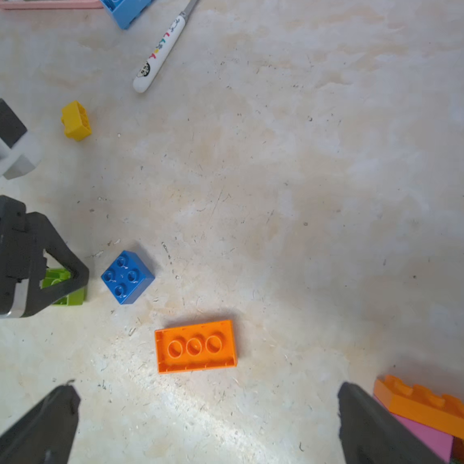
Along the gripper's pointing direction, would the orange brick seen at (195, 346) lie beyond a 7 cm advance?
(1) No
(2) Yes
2
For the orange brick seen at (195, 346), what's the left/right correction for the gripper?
Left: 0.5 in
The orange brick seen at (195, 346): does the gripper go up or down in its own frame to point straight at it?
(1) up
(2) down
2
